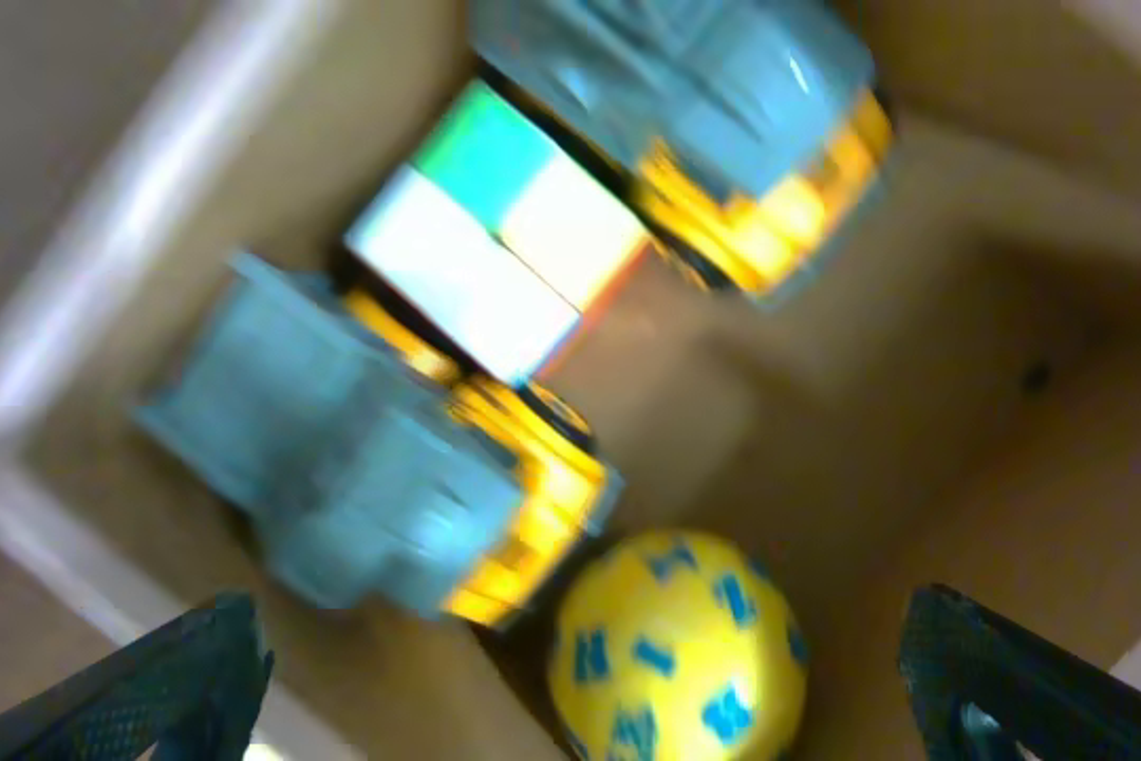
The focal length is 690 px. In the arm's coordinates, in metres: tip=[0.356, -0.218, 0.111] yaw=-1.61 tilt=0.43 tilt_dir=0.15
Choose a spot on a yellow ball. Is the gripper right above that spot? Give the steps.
Yellow ball: pixel (677, 647)
Spot straight below the gripper: (614, 499)
Offset right in the picture ≈ 0.016 m
Offset up in the picture ≈ -0.028 m
Picture right, in the arm's axes = (cos(yaw), sin(yaw)) = (cos(-1.61), sin(-1.61)) = (-0.039, -0.999)
Picture up, in the arm's axes = (-sin(yaw), cos(yaw)) = (0.999, -0.039)
Move = offset right * picture right + offset up * picture up = 0.016 * (-0.039, -0.999) + (-0.028) * (0.999, -0.039) = (-0.029, -0.015) m
New position = tip + move = (0.356, -0.218) + (-0.029, -0.015) = (0.327, -0.233) m
Distance to move = sqrt((-0.029)^2 + (-0.015)^2) = 0.033 m
Lined up (within 0.02 m)? 0.033 >= 0.02, so no
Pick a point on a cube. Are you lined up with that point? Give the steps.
Cube: pixel (493, 242)
Spot straight below the gripper: (614, 499)
Offset right in the picture ≈ -0.028 m
Offset up in the picture ≈ 0.064 m
Picture right, in the arm's axes = (cos(yaw), sin(yaw)) = (cos(-1.61), sin(-1.61)) = (-0.039, -0.999)
Picture up, in the arm's axes = (-sin(yaw), cos(yaw)) = (0.999, -0.039)
Move = offset right * picture right + offset up * picture up = -0.028 * (-0.039, -0.999) + 0.064 * (0.999, -0.039) = (0.065, 0.025) m
New position = tip + move = (0.356, -0.218) + (0.065, 0.025) = (0.421, -0.193) m
Distance to move = sqrt(0.065^2 + 0.025^2) = 0.070 m
Lined up (within 0.02 m)? 0.070 >= 0.02, so no
